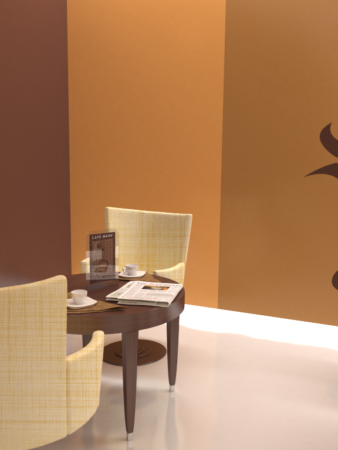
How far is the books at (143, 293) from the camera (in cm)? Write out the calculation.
Opposite edges: (105, 298), (182, 285)
Physical span ≈ 41.9 cm
Apparent span = √((182 - 105)² + (298 - 285)²) = 78 px
Focal length ≈ 520 px
Distance = focal length × physical span / apparent span = 520 × 41.9 / 78 = 279.3 cm
